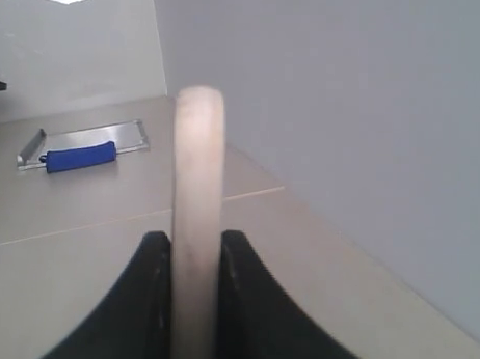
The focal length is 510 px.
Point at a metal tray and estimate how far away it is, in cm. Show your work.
Position in the image: (129, 137)
Edges: (21, 151), (143, 130)
Span in the image = √((143 − 21)² + (151 − 130)²) = 124 px
Real span ≈ 32.6 cm
Depth = focal length × real span / span in the image = 510 × 32.6 / 124 = 134.1 cm
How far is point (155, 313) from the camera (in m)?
0.085
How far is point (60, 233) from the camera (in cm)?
73.2
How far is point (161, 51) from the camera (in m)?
2.096
